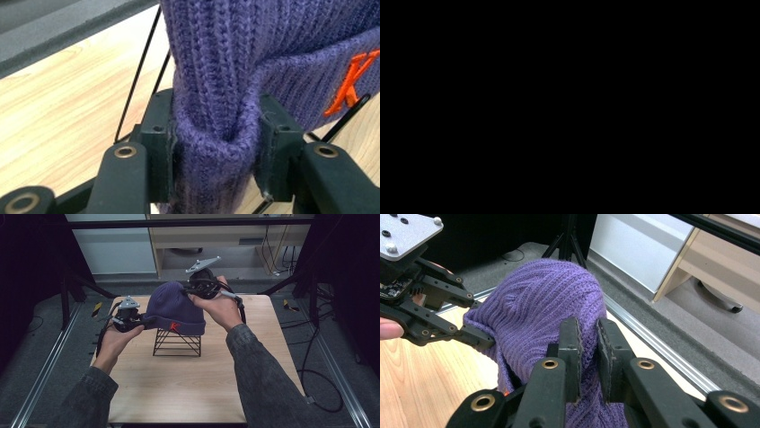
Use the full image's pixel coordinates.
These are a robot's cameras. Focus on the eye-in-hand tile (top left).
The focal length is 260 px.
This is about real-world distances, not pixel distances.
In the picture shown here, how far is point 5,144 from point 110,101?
0.429 ft

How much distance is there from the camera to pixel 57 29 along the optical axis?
128.0 centimetres

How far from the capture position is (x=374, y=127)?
32.5 centimetres

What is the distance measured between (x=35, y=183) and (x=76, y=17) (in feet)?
4.16

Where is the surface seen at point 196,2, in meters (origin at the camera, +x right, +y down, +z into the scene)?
(0.001, -0.025, 0.062)

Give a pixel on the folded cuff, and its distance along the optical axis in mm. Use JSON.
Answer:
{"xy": [217, 148], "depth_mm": 74}

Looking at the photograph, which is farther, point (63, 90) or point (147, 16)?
point (147, 16)

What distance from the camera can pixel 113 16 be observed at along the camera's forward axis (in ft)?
4.46

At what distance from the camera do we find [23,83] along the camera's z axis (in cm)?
35.7

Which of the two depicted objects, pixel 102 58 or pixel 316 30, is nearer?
pixel 316 30

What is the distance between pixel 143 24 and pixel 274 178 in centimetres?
40.5

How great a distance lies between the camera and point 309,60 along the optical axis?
0.308 ft

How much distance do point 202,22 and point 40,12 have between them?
1592 millimetres

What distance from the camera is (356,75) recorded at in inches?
4.42

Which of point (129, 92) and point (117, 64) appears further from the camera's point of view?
point (117, 64)

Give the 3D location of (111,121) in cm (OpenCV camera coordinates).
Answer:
(-9.8, 1.9, 32.5)

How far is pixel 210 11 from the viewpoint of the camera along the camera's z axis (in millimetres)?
63

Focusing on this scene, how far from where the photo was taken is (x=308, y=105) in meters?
0.12
